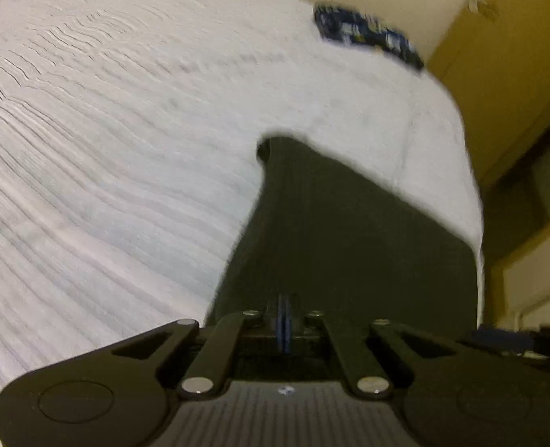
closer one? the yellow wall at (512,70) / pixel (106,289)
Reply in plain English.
Pixel (106,289) is the nearer one.

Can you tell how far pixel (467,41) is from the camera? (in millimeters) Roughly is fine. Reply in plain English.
That's 1120 millimetres.

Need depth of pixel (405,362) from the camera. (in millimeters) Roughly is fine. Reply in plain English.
Maybe 65 millimetres.

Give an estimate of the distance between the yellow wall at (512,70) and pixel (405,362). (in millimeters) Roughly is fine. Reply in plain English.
Roughly 1581 millimetres in a straight line.

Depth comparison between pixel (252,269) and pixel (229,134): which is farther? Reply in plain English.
My answer is pixel (229,134).

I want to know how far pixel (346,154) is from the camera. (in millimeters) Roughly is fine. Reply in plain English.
388 millimetres.

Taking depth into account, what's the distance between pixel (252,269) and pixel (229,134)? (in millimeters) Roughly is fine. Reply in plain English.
186 millimetres or so.

